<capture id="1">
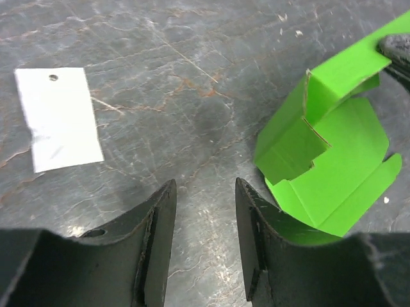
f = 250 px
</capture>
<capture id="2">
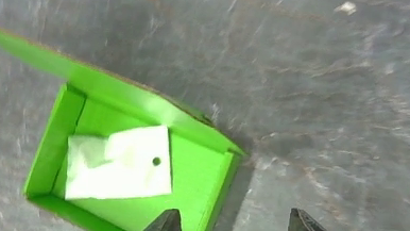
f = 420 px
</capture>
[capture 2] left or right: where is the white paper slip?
left
